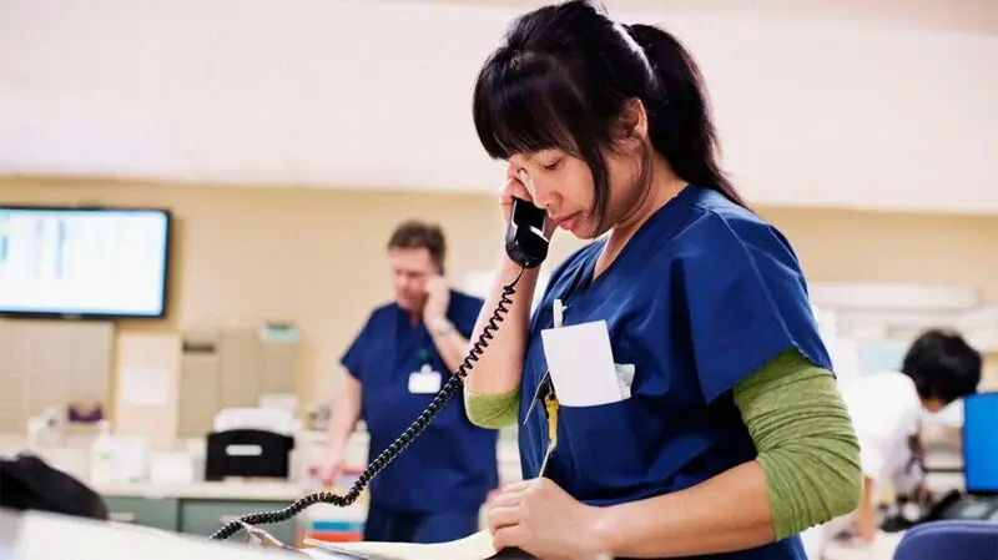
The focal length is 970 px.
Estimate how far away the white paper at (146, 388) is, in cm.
527.3
